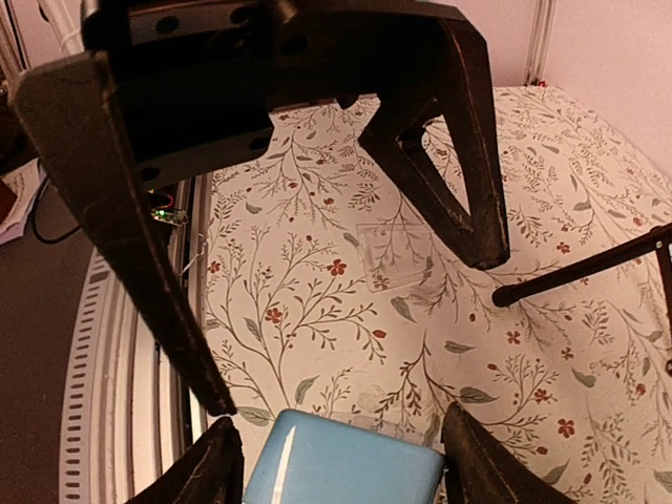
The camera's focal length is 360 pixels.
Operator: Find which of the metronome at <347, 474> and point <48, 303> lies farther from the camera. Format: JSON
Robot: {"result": "point <48, 303>"}
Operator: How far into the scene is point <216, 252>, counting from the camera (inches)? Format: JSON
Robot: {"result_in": 14.7}
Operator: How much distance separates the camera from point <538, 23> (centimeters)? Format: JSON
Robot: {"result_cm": 57.5}
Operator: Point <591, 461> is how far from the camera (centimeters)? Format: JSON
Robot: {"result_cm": 19.8}
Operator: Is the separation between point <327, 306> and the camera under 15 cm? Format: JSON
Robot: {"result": false}
